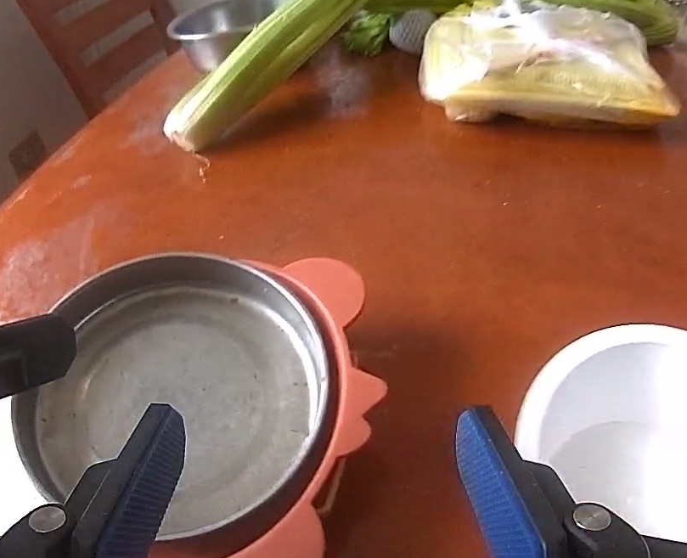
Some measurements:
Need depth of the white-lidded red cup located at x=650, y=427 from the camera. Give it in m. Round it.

Approx. 0.19 metres

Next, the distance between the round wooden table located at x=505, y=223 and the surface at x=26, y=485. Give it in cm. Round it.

Approx. 31 centimetres

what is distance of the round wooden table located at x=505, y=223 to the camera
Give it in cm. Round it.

Approx. 31 centimetres

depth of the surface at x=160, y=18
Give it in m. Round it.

Approx. 1.15 metres

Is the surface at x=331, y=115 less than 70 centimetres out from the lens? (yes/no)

Yes

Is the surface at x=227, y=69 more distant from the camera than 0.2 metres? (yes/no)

Yes

